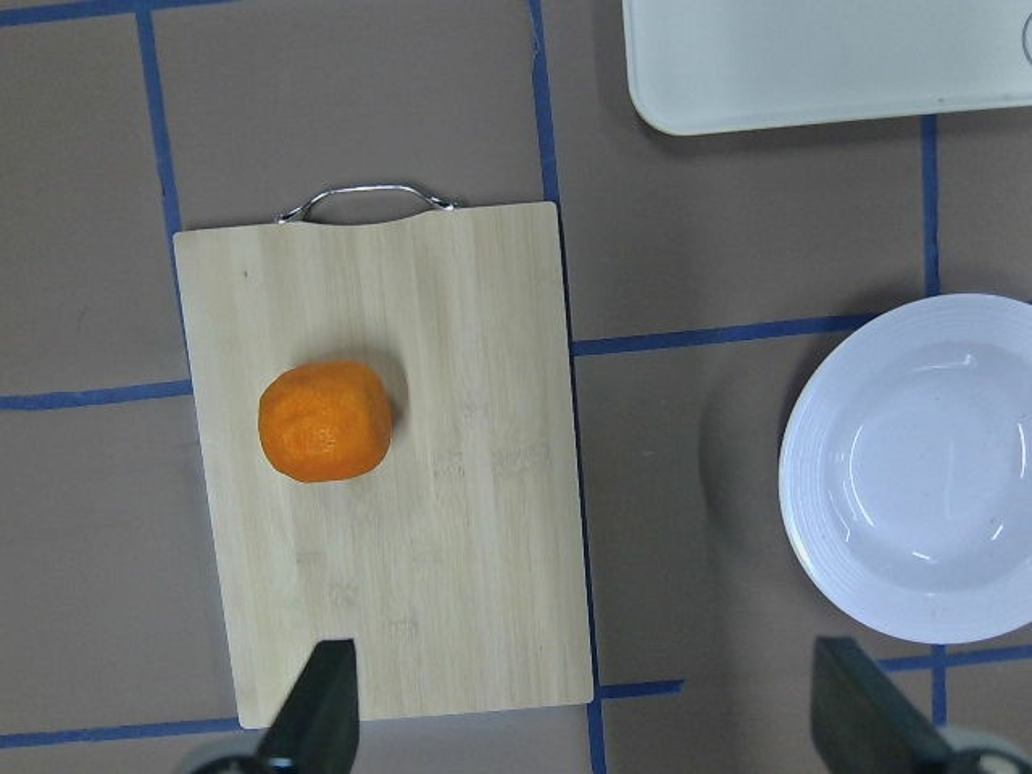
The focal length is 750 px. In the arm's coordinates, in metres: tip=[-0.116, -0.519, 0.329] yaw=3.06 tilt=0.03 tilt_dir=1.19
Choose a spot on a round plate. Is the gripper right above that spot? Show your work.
Round plate: pixel (908, 460)
Where the gripper would land: (543, 412)
Error right in the picture ≈ 0.244 m
Error up in the picture ≈ -0.035 m
Picture right, in the arm's axes = (cos(yaw), sin(yaw)) = (cos(3.06), sin(3.06)) = (-0.997, 0.082)
Picture up, in the arm's axes = (-sin(yaw), cos(yaw)) = (-0.082, -0.997)
Move = error right · picture right + error up · picture up = 0.244 · (-0.997, 0.082) + (-0.035) · (-0.082, -0.997) = (-0.240, 0.055) m
Target = tip + move = (-0.116, -0.519) + (-0.240, 0.055) = (-0.356, -0.464) m
Distance to move = √((-0.240)² + 0.055²) = 0.246 m
Lined up (within 0.02 m)? 0.246 ≥ 0.02, so no
